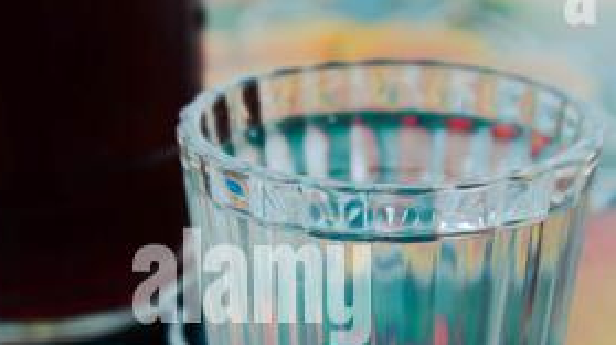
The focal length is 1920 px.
(1) I want to know how far the glass rim is from the camera. Measure in mm. A rough figure will do.
Solution: 237 mm
(2) Estimate the actual length of the glass rim. Measure in mm. A rough figure will do.
Solution: 54 mm
